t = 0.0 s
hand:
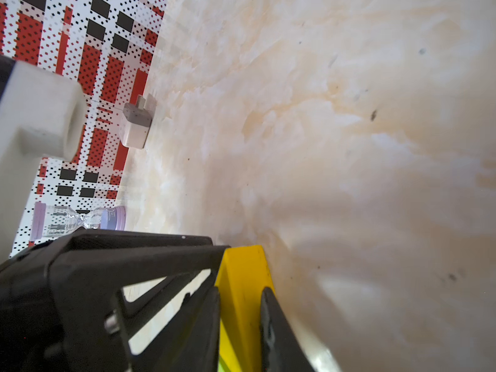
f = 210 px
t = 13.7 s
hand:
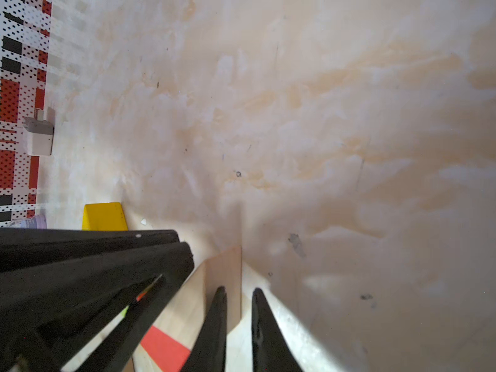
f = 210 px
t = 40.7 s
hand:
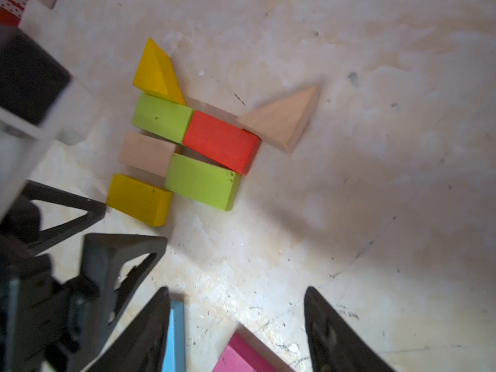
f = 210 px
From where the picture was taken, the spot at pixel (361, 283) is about 15 centimetres away.
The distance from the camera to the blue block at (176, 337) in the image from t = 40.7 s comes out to 17 centimetres.
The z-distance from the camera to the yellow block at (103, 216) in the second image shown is 17 centimetres.
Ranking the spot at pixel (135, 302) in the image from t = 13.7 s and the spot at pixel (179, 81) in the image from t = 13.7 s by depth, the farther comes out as the spot at pixel (179, 81) in the image from t = 13.7 s.
